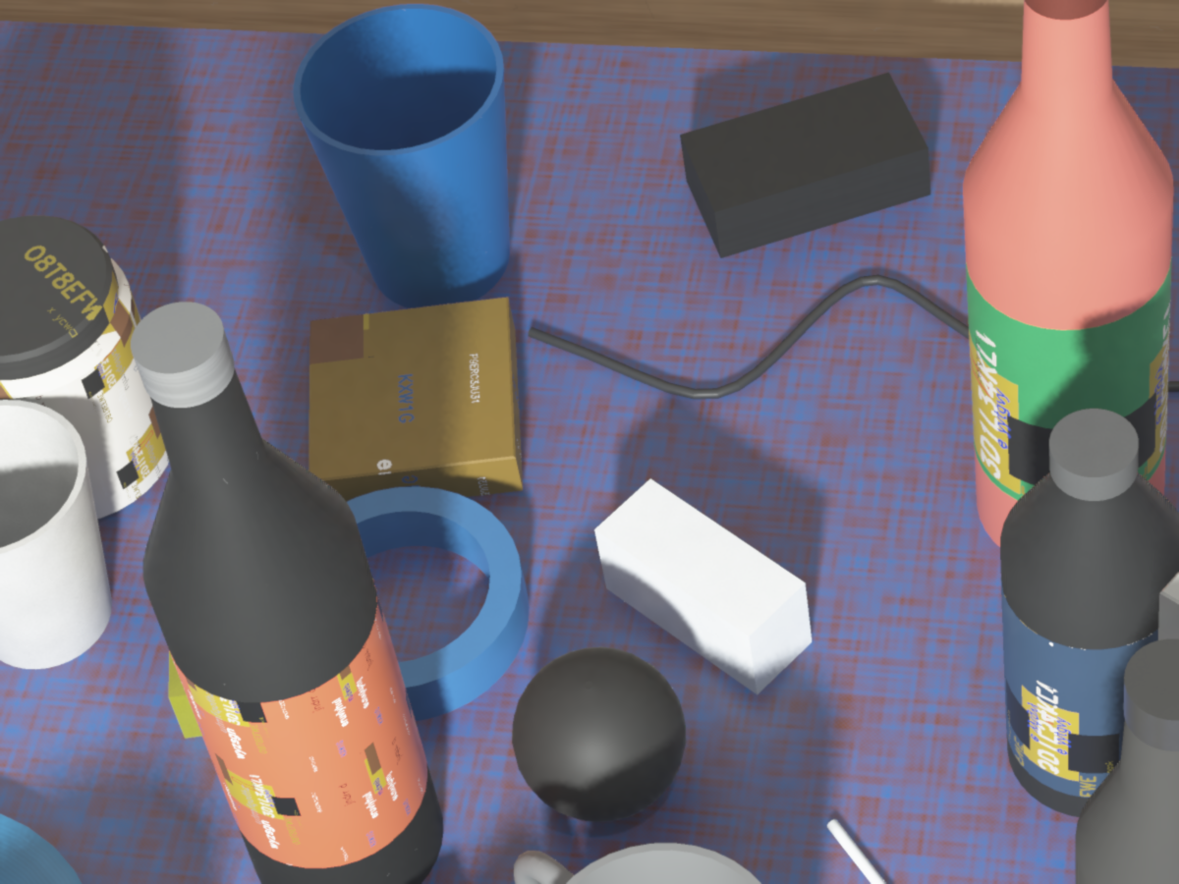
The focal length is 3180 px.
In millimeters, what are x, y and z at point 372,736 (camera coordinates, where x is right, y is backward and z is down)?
(-78, -1143, 106)

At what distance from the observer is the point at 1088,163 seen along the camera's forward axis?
1117 millimetres

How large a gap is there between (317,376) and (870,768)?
0.302 meters

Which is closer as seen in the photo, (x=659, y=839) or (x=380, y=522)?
(x=659, y=839)

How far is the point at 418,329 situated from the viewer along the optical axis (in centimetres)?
137.2

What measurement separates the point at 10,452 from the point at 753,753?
12.89 inches

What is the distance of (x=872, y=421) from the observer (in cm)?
134.0

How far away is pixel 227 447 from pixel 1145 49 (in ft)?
2.188

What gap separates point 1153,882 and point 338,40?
0.552 meters

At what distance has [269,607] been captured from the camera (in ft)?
3.508

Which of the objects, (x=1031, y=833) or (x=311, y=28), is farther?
(x=311, y=28)

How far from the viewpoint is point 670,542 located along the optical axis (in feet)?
4.142

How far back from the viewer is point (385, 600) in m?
1.312

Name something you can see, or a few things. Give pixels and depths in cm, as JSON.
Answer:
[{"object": "box", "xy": [417, 400], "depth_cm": 134.7}]

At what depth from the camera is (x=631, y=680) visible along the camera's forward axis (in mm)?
1196

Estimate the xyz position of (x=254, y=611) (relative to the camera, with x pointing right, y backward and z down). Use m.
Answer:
(-0.112, -1.069, 0.057)

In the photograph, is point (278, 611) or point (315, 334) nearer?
point (278, 611)

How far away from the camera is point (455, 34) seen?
1.368 metres
